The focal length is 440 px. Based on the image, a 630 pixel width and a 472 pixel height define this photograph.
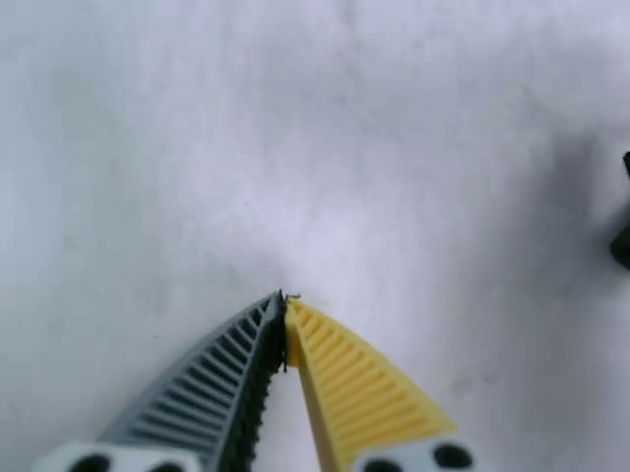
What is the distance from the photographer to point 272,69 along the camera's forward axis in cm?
15.0

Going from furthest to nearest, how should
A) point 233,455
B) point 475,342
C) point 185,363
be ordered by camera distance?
point 475,342
point 185,363
point 233,455

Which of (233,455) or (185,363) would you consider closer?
(233,455)

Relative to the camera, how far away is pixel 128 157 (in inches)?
5.90

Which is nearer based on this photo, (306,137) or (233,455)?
(233,455)

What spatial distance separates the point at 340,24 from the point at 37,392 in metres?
0.15

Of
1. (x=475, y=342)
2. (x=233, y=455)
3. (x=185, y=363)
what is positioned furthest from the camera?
(x=475, y=342)

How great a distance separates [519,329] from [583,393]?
0.03m

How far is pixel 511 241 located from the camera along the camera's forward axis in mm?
136

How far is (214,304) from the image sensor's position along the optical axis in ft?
0.46

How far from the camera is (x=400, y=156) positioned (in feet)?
0.47

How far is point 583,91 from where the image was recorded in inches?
5.51

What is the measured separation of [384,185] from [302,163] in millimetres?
27

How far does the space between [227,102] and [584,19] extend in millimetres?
119

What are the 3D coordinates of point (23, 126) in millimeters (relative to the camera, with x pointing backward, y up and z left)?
(-154, 38, 102)

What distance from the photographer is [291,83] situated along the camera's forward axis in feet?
0.49

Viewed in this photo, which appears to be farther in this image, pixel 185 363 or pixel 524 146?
pixel 524 146

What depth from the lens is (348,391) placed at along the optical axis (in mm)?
87

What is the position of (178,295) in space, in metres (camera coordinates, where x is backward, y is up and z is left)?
(-0.142, -0.019, 0.044)

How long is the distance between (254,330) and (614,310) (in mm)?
105

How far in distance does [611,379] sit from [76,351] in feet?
0.53

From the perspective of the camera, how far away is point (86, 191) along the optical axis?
14.9cm

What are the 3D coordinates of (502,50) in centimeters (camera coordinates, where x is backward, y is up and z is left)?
(-14.4, 6.0, -6.0)
